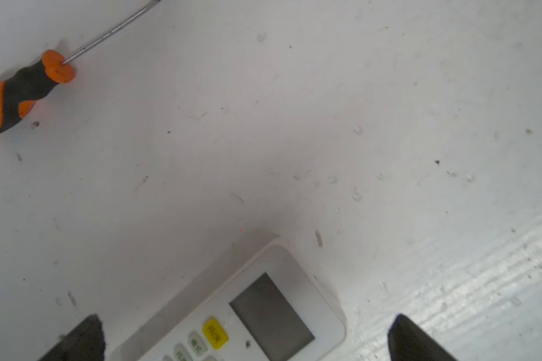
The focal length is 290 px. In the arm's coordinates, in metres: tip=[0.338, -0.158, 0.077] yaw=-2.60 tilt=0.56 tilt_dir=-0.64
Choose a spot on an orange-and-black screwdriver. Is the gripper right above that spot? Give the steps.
Orange-and-black screwdriver: pixel (8, 101)
Where the gripper would land: (264, 277)
Error right in the picture ≈ -0.154 m
Error up in the picture ≈ 0.089 m
Picture right, in the arm's axes = (cos(yaw), sin(yaw)) = (cos(-2.60), sin(-2.60)) = (-0.857, -0.516)
Picture up, in the arm's axes = (-sin(yaw), cos(yaw)) = (0.516, -0.857)
Move = error right × picture right + error up × picture up = -0.154 × (-0.857, -0.516) + 0.089 × (0.516, -0.857) = (0.178, 0.003) m
Goal = tip + move = (0.338, -0.158) + (0.178, 0.003) = (0.516, -0.155) m
Distance to move = √(0.178² + 0.003²) = 0.178 m
Lined up (within 0.02 m)? 0.178 ≥ 0.02, so no
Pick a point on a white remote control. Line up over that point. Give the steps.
White remote control: pixel (230, 353)
Where the gripper would land: (264, 277)
Error right in the picture ≈ -0.017 m
Error up in the picture ≈ -0.036 m
Picture right, in the arm's axes = (cos(yaw), sin(yaw)) = (cos(-2.60), sin(-2.60)) = (-0.857, -0.516)
Picture up, in the arm's axes = (-sin(yaw), cos(yaw)) = (0.516, -0.857)
Move = error right × picture right + error up × picture up = -0.017 × (-0.857, -0.516) + (-0.036) × (0.516, -0.857) = (-0.004, 0.040) m
Goal = tip + move = (0.338, -0.158) + (-0.004, 0.040) = (0.334, -0.118) m
Distance to move = √((-0.004)² + 0.040²) = 0.040 m
Lined up before moving (within 0.02 m)? 0.040 ≥ 0.02, so no
